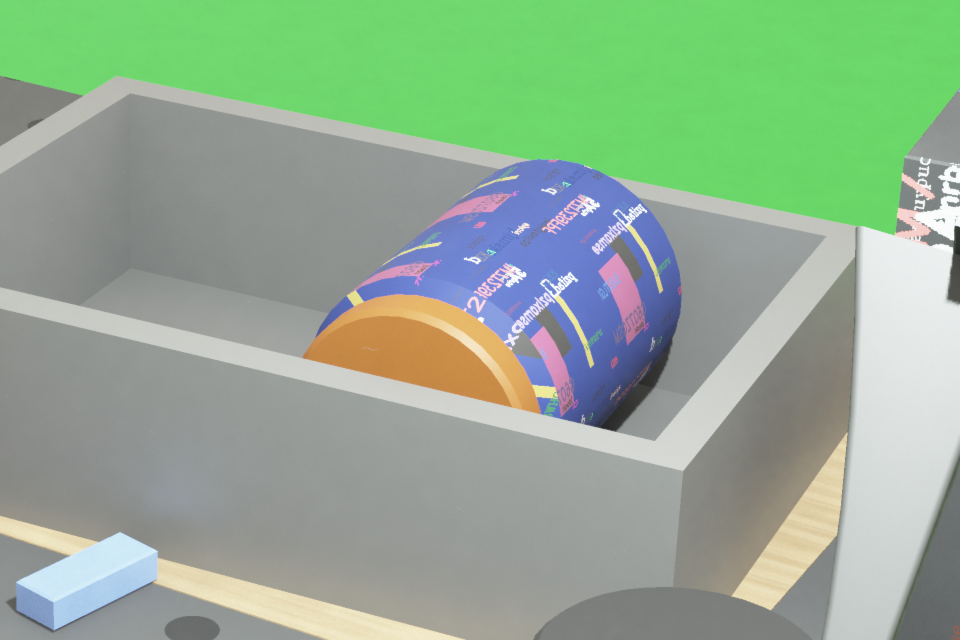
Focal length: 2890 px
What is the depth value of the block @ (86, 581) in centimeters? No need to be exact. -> 88 cm.
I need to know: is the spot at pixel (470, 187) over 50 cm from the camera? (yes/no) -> Yes.
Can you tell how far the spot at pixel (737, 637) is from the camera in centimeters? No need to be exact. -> 70 cm.
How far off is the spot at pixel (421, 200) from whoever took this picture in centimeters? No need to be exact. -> 105 cm.
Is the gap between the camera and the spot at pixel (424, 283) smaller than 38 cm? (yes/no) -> No.
